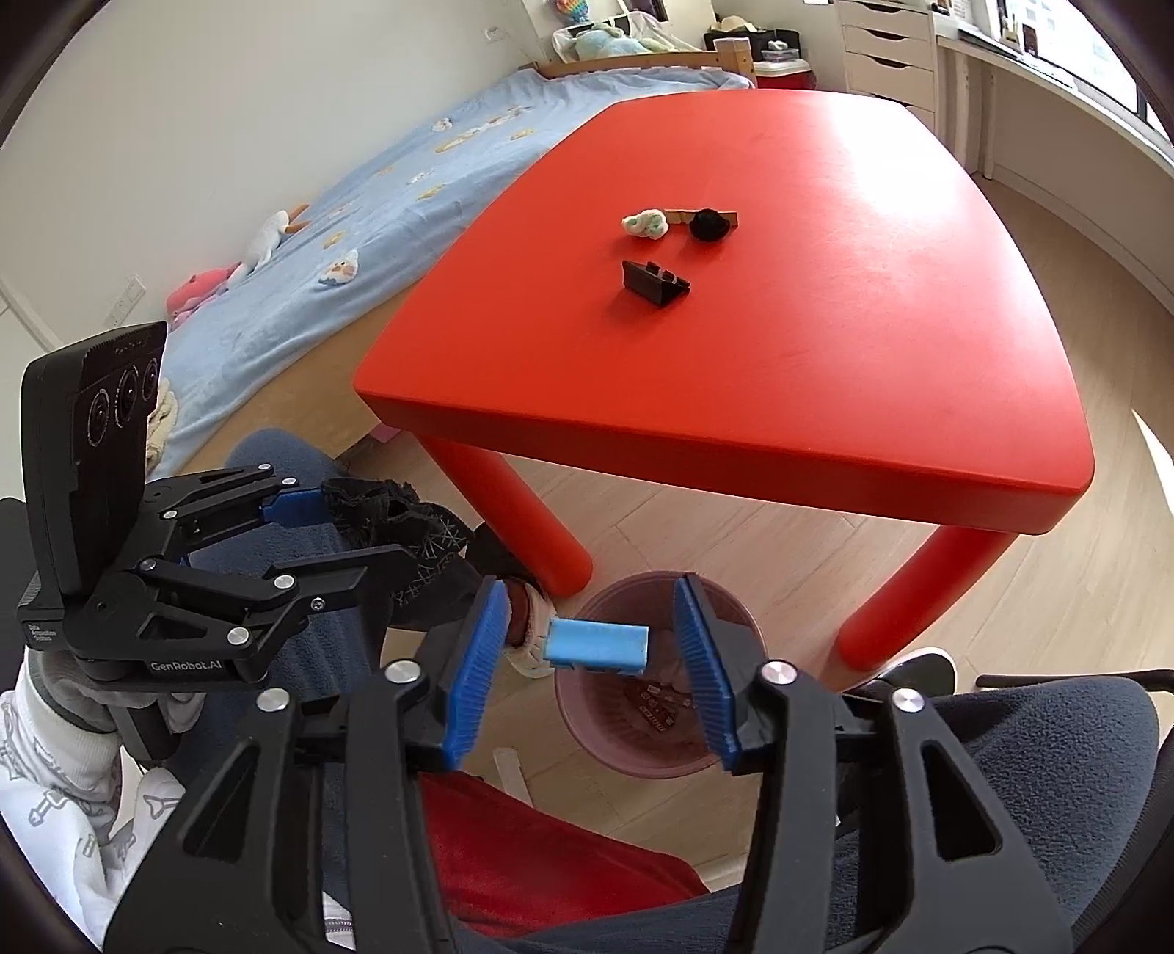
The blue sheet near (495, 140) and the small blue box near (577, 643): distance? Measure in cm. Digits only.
122.9

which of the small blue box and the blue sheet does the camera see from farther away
blue sheet

